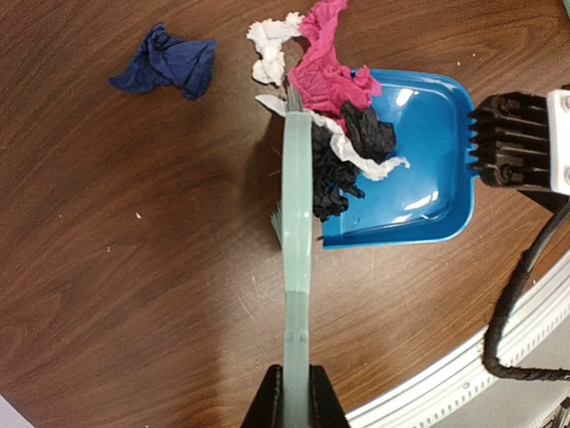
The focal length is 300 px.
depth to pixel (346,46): 188 millimeters
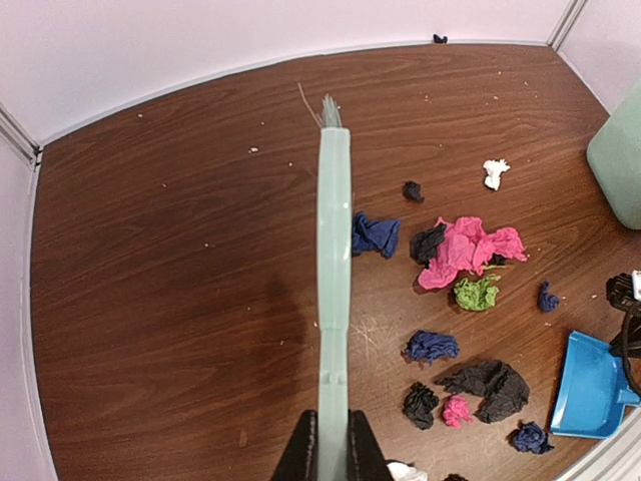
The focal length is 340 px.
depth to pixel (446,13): 512 millimeters
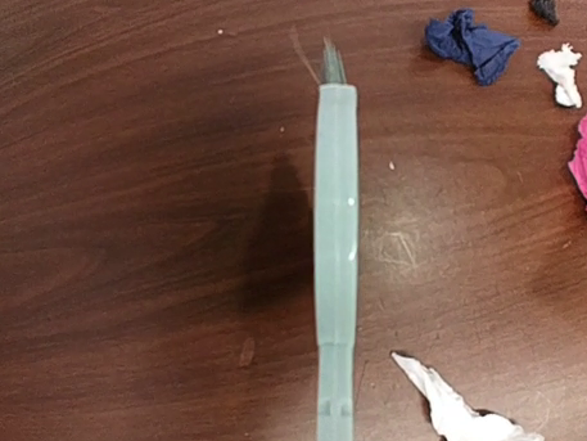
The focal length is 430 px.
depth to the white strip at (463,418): 219 millimeters
